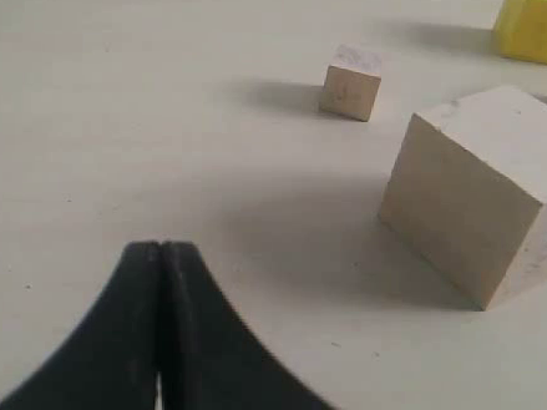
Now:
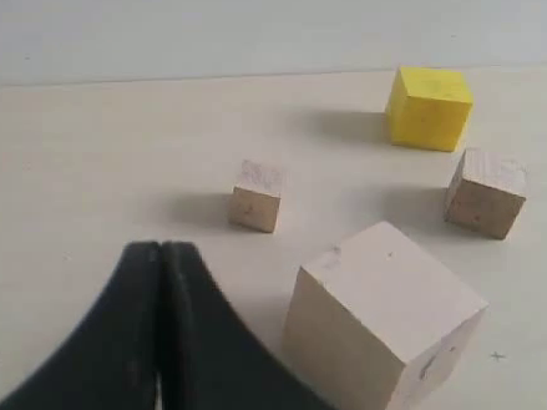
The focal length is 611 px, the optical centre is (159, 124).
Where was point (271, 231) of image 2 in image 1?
[365, 119]
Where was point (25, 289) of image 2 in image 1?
[100, 148]
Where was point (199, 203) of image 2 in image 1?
[286, 92]
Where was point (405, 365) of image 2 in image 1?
[542, 205]
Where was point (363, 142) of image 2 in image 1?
[469, 53]
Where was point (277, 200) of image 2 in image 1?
[377, 80]
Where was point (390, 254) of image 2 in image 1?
[518, 111]
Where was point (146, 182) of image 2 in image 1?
[228, 71]
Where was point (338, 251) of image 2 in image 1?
[456, 104]
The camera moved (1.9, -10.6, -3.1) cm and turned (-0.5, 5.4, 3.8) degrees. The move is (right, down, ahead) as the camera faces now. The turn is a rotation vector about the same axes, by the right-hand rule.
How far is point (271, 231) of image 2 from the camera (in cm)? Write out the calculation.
In image 1: (365, 119)
Lens distortion: small
Corrected for the turn = (365, 119) rotated by (0.5, -5.4, -3.8) degrees = (302, 102)
Parallax in y = 102 - 231 = -129 px
Pixels from centre = 102 - 124 = -22 px
Depth = (focal length * move down - pixels from centre * move ahead) / parallax = (611 * (-10.6) - (-22) * (-3.1)) / (-129) = (-6476.6 - 68.2) / (-129) = -6544.8 / (-129) = 50.7 cm
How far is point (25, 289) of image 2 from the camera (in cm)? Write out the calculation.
In image 1: (100, 148)
Lens distortion: small
Corrected for the turn = (100, 148) rotated by (0.5, -5.4, -3.8) degrees = (43, 149)
Parallax in y = 149 - 289 = -140 px
Pixels from centre = 149 - 124 = 25 px
Depth = (focal length * move down - pixels from centre * move ahead) / parallax = (611 * (-10.6) - 25 * (-3.1)) / (-140) = (-6476.6 - (-77.5)) / (-140) = -6399.1 / (-140) = 45.7 cm
